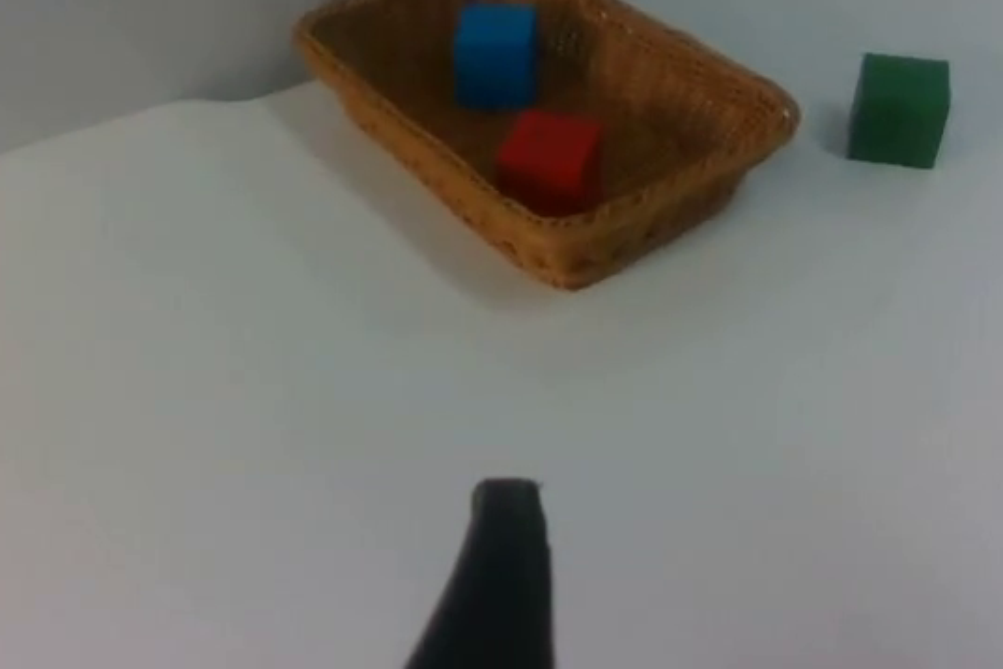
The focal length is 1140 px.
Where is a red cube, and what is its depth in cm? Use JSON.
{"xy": [550, 156], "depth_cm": 62.7}
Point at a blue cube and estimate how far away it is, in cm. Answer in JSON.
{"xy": [495, 34], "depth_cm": 72.7}
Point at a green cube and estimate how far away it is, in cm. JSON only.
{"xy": [903, 94], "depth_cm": 67.7}
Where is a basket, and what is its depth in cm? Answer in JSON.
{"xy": [688, 118], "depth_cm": 70.4}
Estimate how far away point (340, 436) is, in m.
0.565
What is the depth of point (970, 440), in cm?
54.3
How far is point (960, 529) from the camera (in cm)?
50.7
